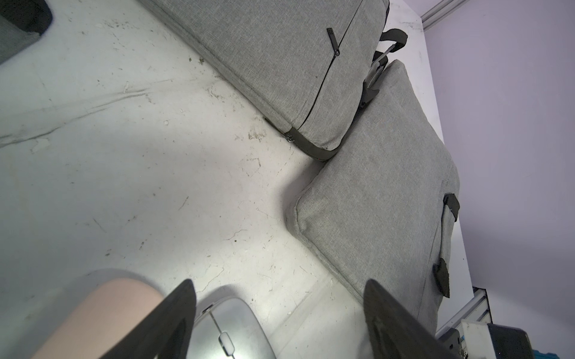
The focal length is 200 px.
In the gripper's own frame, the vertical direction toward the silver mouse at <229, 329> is down.
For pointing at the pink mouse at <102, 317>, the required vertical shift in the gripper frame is down.
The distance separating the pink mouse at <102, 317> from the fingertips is 117 mm.
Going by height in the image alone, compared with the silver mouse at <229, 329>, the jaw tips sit higher.
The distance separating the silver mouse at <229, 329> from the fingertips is 103 mm.
